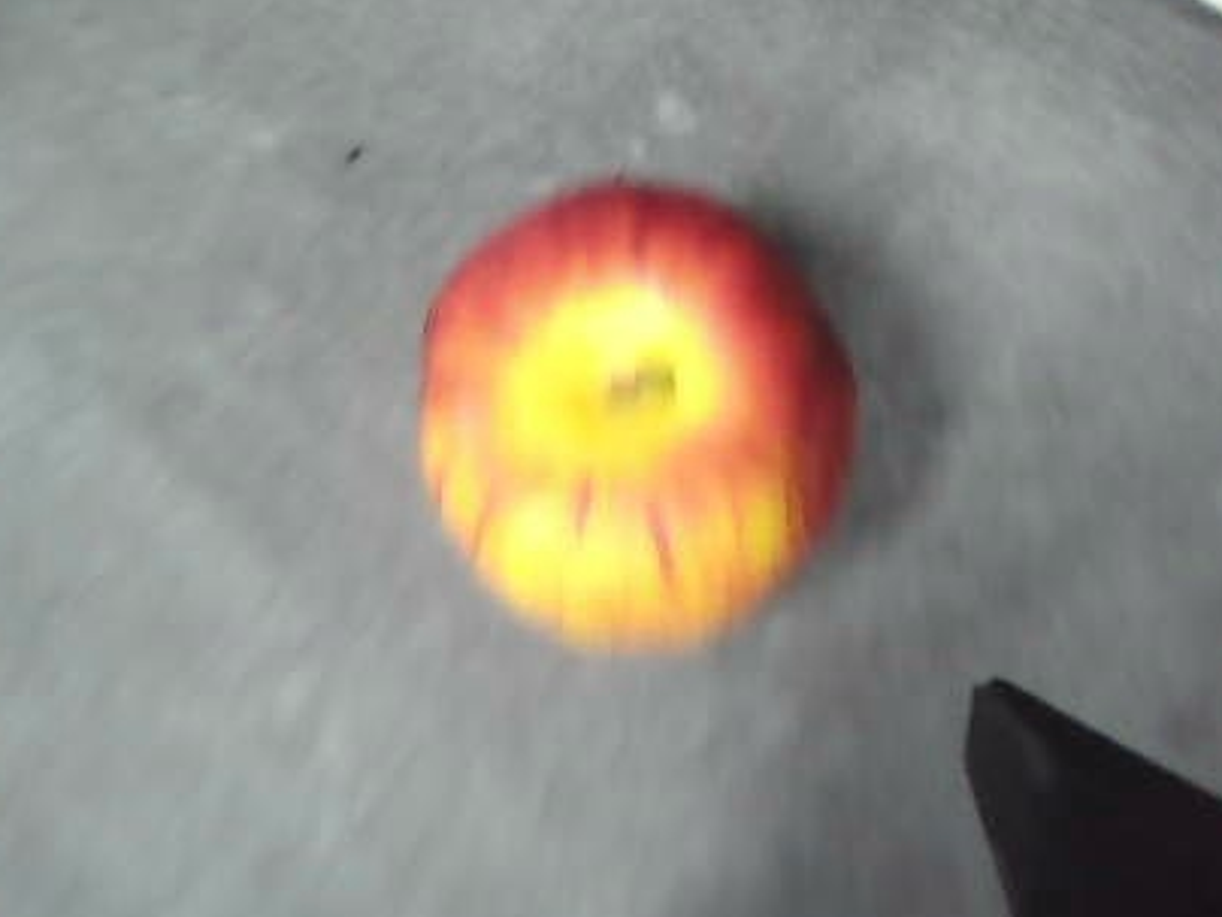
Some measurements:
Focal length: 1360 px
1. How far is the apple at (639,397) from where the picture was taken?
roughly 207 mm
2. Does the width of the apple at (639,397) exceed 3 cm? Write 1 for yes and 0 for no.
1
